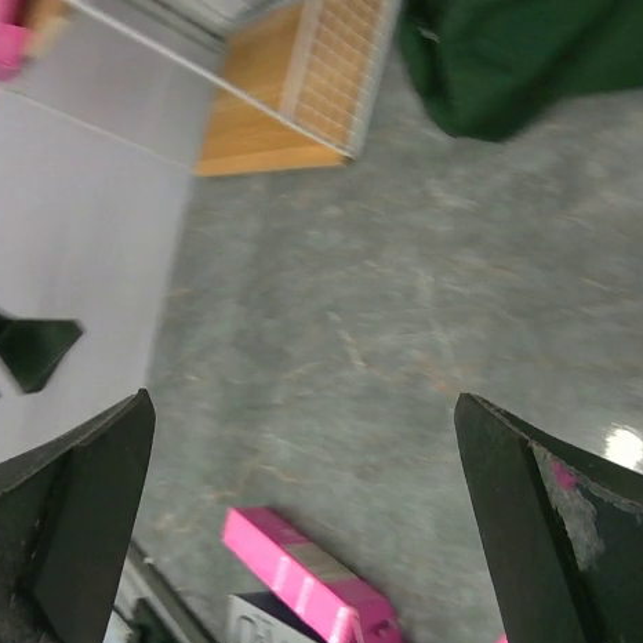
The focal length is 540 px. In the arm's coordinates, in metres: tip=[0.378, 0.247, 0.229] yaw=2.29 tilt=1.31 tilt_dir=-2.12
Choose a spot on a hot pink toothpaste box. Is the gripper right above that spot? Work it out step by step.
Hot pink toothpaste box: at (333, 600)
Going straight down, the gripper lands at: (603, 451)
Error right in the image ≈ -0.176 m
Error up in the image ≈ -0.088 m
Image right, in the arm's axes = (cos(yaw), sin(yaw)) = (cos(2.29), sin(2.29)) = (-0.659, 0.752)
Image up, in the arm's axes = (-sin(yaw), cos(yaw)) = (-0.752, -0.659)
Move = error right · image right + error up · image up = -0.176 · (-0.659, 0.752) + (-0.088) · (-0.752, -0.659) = (0.182, -0.074) m
Target = tip + move = (0.378, 0.247) + (0.182, -0.074) = (0.560, 0.173) m
Length of the move = √(0.182² + (-0.074)²) = 0.196 m
Lined up (within 0.02 m)? 0.196 ≥ 0.02, so no
